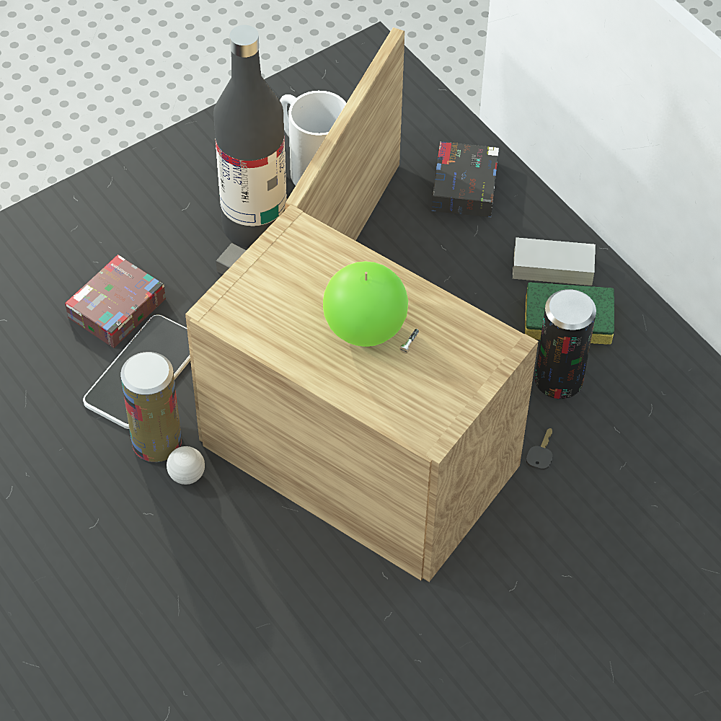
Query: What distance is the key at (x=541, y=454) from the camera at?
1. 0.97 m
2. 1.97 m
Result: 2.
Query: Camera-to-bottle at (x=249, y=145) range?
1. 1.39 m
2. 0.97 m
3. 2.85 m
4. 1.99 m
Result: 4.
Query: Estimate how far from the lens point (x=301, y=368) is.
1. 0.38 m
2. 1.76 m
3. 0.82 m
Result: 2.
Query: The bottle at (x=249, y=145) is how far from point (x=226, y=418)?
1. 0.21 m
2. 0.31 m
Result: 2.
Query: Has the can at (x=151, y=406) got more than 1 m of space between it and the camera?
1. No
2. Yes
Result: 2.
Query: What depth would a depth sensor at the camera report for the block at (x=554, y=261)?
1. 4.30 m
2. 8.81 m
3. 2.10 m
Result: 3.
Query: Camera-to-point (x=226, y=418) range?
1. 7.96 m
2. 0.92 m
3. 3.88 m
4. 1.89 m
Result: 4.
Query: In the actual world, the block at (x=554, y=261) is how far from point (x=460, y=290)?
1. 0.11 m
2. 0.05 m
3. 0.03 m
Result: 1.
